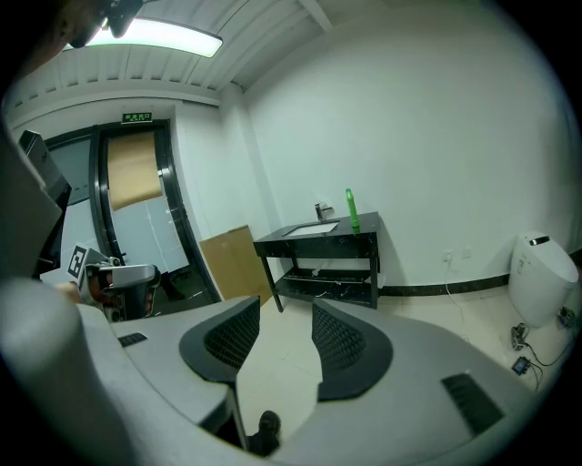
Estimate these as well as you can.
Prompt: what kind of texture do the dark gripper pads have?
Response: a criss-cross grid texture

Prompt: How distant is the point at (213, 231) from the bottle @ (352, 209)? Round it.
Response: 127 cm.

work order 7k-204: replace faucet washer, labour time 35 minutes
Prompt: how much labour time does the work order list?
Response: the work order lists 35 minutes of labour time.

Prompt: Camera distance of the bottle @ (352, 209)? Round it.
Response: 75 cm.

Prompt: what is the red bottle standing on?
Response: the bottle is actually green, and it's standing on the black table.

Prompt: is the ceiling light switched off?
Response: no, it's on

